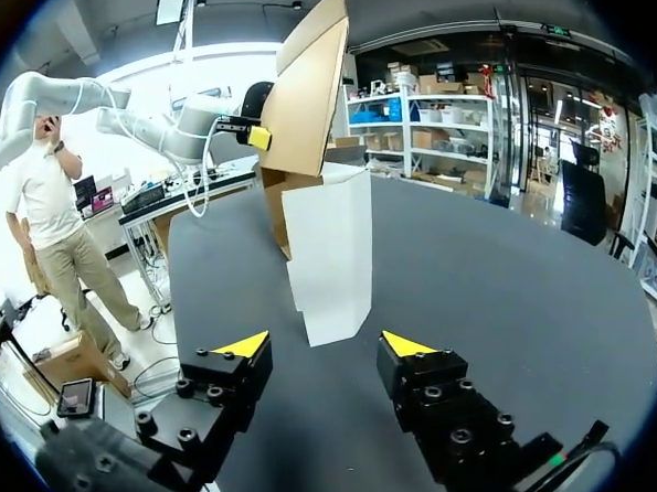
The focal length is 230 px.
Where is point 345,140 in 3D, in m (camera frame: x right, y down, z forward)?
(0.188, -1.199, 2.450)

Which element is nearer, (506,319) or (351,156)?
(506,319)

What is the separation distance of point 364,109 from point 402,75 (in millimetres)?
1113

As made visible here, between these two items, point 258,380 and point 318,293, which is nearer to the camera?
point 258,380

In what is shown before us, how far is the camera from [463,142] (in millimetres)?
2176

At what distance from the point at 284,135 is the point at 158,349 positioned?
1452 millimetres

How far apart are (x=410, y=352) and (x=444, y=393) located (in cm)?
2.5

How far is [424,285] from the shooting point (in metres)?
0.249

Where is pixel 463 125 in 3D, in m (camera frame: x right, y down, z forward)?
(1.490, -1.356, 2.011)

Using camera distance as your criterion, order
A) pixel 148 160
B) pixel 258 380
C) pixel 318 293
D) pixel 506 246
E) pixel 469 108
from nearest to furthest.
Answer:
pixel 258 380 < pixel 318 293 < pixel 506 246 < pixel 469 108 < pixel 148 160

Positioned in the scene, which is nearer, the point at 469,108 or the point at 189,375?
the point at 189,375

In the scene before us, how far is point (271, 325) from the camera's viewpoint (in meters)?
0.214

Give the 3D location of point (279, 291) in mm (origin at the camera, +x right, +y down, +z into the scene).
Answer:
(-57, 53, 264)

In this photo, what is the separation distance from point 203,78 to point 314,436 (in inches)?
146.48

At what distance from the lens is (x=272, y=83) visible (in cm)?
28.6

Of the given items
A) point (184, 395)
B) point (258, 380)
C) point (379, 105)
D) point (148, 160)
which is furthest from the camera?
point (379, 105)

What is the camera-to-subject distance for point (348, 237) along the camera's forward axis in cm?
16.1

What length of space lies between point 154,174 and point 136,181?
0.280 m

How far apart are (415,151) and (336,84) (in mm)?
3010

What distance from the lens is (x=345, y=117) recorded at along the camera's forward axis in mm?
3486

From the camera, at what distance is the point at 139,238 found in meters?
2.038

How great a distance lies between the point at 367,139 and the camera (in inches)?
130.25

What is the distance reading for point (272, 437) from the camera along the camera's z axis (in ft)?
0.372
